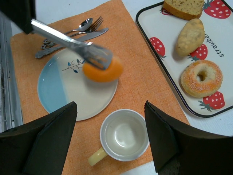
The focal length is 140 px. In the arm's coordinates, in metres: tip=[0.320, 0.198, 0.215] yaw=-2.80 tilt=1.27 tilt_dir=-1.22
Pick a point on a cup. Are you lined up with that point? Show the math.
Cup: pixel (124, 135)
Going straight down, the gripper lands at: (116, 122)
Error right in the picture: about 0.015 m
Error up in the picture: about -0.020 m
Picture right, in the arm's axes = (cos(yaw), sin(yaw)) = (cos(-2.80), sin(-2.80)) = (-0.942, -0.335)
Picture up, in the arm's axes = (-sin(yaw), cos(yaw)) = (0.335, -0.942)
Move = error right * picture right + error up * picture up = 0.015 * (-0.942, -0.335) + (-0.020) * (0.335, -0.942) = (-0.021, 0.014) m
Goal = tip + move = (0.320, 0.198) + (-0.021, 0.014) = (0.299, 0.212) m
Length of the move = sqrt((-0.021)^2 + 0.014^2) = 0.025 m
Lined up (within 0.02 m)? 0.025 >= 0.02, so no
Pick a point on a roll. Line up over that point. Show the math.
Roll: pixel (104, 76)
Going straight down, the gripper lands at: (116, 122)
Error right in the picture: about -0.027 m
Error up in the picture: about 0.095 m
Picture right, in the arm's axes = (cos(yaw), sin(yaw)) = (cos(-2.80), sin(-2.80)) = (-0.942, -0.335)
Picture up, in the arm's axes = (-sin(yaw), cos(yaw)) = (0.335, -0.942)
Move = error right * picture right + error up * picture up = -0.027 * (-0.942, -0.335) + 0.095 * (0.335, -0.942) = (0.057, -0.080) m
Goal = tip + move = (0.320, 0.198) + (0.057, -0.080) = (0.377, 0.118) m
Length of the move = sqrt(0.057^2 + (-0.080)^2) = 0.098 m
Already lined up (within 0.02 m)? 0.098 >= 0.02, so no
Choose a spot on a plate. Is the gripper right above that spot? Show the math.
Plate: pixel (62, 87)
Going straight down, the gripper lands at: (116, 122)
Error right in the picture: about -0.144 m
Error up in the picture: about 0.100 m
Picture right, in the arm's axes = (cos(yaw), sin(yaw)) = (cos(-2.80), sin(-2.80)) = (-0.942, -0.335)
Picture up, in the arm's axes = (-sin(yaw), cos(yaw)) = (0.335, -0.942)
Move = error right * picture right + error up * picture up = -0.144 * (-0.942, -0.335) + 0.100 * (0.335, -0.942) = (0.169, -0.046) m
Goal = tip + move = (0.320, 0.198) + (0.169, -0.046) = (0.489, 0.152) m
Length of the move = sqrt(0.169^2 + (-0.046)^2) = 0.175 m
Lined up (within 0.02 m)? 0.175 >= 0.02, so no
